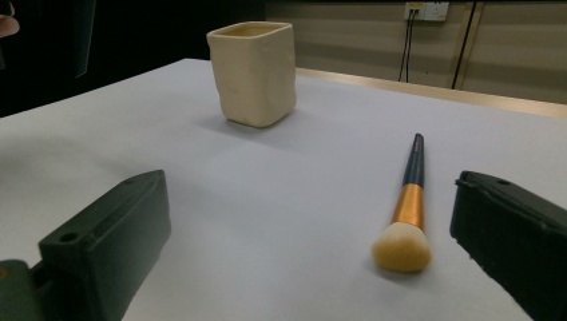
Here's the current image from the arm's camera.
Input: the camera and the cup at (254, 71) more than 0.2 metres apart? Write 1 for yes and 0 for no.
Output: 1
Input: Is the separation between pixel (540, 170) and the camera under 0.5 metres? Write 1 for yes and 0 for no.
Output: 1
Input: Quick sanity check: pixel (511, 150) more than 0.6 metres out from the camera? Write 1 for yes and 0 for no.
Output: 0
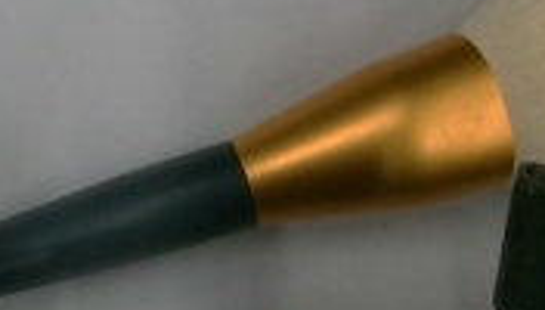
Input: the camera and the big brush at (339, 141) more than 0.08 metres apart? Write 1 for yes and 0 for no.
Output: 1
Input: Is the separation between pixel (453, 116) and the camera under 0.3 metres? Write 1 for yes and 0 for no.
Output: 1
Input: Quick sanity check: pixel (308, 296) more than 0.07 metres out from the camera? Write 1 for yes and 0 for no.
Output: 1
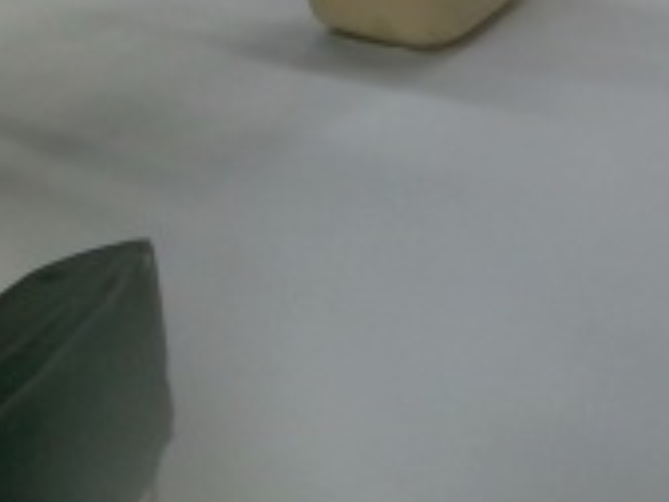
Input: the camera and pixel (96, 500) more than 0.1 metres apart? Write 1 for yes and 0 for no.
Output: 0
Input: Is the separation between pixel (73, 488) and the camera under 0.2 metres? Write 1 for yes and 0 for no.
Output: 1
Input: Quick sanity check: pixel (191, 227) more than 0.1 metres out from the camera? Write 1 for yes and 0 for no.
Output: 1
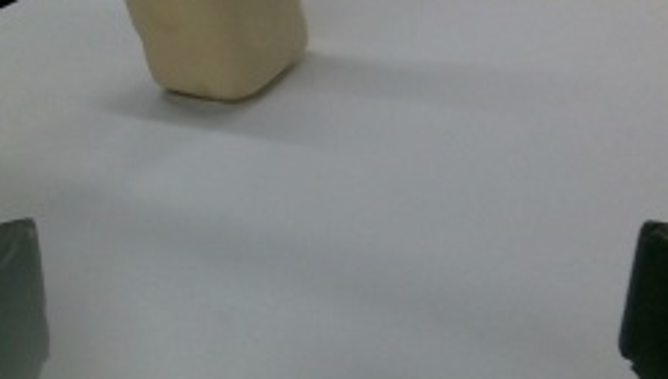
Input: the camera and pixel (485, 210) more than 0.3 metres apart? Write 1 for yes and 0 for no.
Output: 0
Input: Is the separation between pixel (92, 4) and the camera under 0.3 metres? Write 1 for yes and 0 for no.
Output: 0
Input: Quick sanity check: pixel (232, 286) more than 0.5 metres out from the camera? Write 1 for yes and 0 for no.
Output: 0
